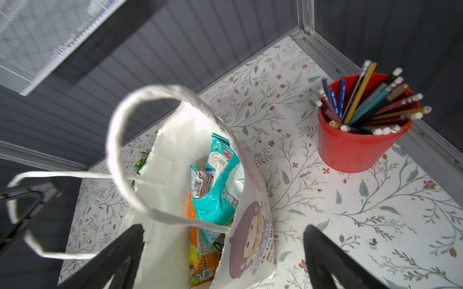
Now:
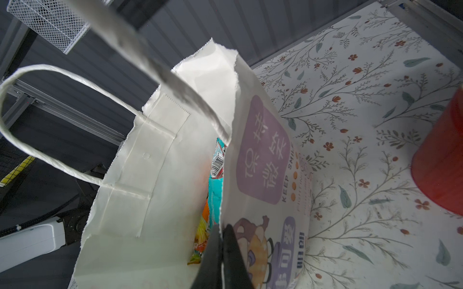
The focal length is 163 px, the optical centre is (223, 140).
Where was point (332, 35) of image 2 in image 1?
[264, 60]
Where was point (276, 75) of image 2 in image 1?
[228, 92]
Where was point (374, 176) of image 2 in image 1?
[300, 159]
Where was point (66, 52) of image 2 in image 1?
[24, 94]
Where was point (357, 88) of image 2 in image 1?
[284, 99]
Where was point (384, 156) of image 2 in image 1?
[304, 144]
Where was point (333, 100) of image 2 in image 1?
[270, 109]
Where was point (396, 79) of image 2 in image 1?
[305, 91]
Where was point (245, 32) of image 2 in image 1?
[198, 60]
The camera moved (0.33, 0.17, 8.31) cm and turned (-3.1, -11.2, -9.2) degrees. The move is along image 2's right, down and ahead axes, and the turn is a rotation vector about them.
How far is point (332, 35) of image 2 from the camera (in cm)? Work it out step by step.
In image 1: (264, 60)
Lens distortion: small, but non-square pixels can throw off triangulation
Estimated depth ≈ 42.2 cm
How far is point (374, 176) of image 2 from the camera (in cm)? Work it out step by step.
In image 1: (300, 159)
Lens distortion: small
With the camera's turn undone = (300, 159) rotated by (3.1, 11.2, 9.2) degrees = (339, 168)
Disparity in x = 339 - 374 = -35 px
Pixels from centre = 339 - 223 = 116 px
Depth = (focal length * move right - pixels from centre * move ahead) / disparity = (163 * 0.33 - 116 * 8.31) / (-35) = (53.79 - 963.96) / (-35) = -910.17 / (-35) = 26.0 cm
